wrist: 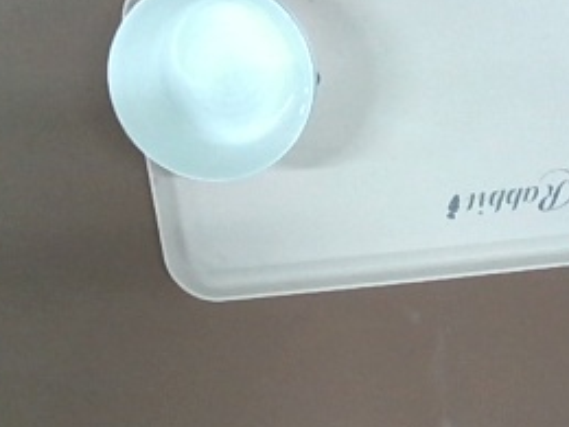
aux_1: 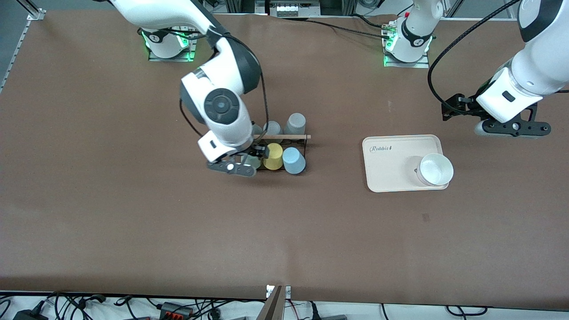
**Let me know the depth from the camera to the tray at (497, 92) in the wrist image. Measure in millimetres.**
529mm

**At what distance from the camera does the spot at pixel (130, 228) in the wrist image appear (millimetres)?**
595mm

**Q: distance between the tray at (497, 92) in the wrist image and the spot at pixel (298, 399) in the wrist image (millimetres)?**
257mm

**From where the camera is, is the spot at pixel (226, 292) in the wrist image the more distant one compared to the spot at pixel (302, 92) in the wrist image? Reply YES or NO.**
YES

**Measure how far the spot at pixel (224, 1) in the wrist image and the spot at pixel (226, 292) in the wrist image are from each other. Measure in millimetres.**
201mm

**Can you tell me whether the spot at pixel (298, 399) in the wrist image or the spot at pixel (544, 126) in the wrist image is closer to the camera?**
The spot at pixel (544, 126) in the wrist image

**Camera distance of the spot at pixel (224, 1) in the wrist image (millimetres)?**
508mm

